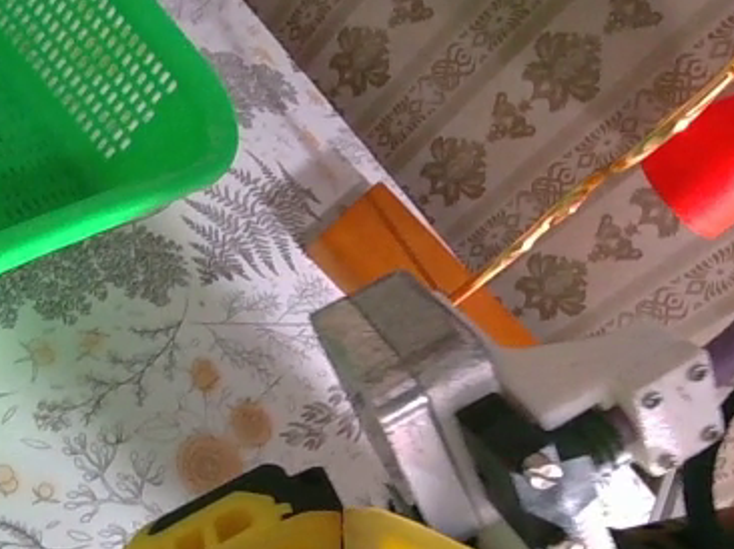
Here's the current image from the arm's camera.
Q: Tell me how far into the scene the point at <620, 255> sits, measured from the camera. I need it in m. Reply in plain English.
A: Roughly 0.691 m.
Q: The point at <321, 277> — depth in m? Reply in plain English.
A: 0.561 m from the camera.
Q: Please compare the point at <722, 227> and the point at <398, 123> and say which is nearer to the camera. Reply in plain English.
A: The point at <722, 227>, by the look of it.
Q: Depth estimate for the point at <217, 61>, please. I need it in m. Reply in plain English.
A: Somewhere near 0.634 m.
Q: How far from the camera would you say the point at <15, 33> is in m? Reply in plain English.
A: It's 0.468 m away.
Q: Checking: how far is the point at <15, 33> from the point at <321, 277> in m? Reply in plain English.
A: About 0.256 m apart.
